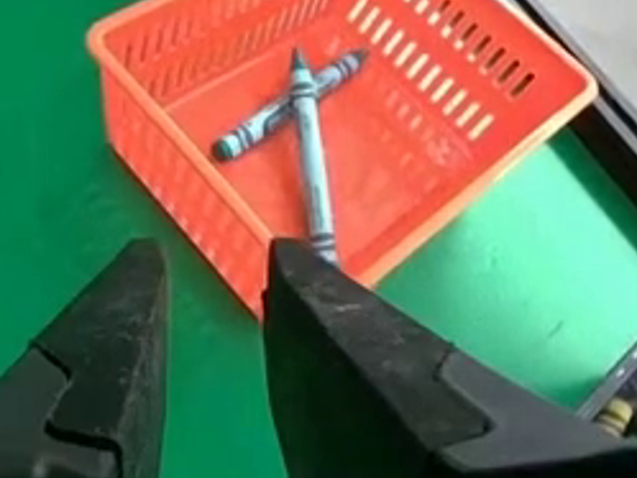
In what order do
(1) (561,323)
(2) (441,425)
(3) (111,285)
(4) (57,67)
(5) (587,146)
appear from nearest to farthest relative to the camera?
(2) (441,425) < (3) (111,285) < (4) (57,67) < (1) (561,323) < (5) (587,146)

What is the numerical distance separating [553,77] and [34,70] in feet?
0.629

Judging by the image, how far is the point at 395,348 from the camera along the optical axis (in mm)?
80

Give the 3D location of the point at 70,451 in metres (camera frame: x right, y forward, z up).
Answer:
(-0.017, 0.057, -0.015)

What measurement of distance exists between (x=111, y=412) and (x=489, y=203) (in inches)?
11.77

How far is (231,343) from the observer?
0.278 meters

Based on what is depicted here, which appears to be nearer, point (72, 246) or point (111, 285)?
point (111, 285)

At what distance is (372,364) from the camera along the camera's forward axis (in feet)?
0.252

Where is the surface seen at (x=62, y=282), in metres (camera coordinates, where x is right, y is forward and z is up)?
(-0.083, 0.264, -0.015)

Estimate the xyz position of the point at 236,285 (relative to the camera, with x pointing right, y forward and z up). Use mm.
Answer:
(-28, 278, -15)

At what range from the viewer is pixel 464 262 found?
13.01 inches

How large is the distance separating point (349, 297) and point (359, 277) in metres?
0.151

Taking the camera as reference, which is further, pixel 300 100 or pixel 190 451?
pixel 300 100

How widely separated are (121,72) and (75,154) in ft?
0.190

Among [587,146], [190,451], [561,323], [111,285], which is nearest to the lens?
[111,285]

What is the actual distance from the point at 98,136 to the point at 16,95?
0.034m

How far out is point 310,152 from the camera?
0.308m

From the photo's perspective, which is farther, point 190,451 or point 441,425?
point 190,451

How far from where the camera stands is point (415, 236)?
0.253 metres

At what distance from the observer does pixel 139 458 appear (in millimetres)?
70

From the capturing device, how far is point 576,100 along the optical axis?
1.009ft

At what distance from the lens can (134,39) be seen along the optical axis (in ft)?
0.855

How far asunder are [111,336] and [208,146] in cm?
23.4
